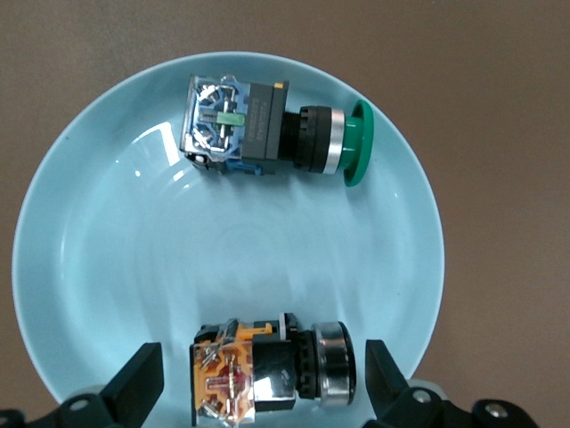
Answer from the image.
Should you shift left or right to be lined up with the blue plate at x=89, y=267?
left
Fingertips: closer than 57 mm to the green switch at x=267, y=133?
nope
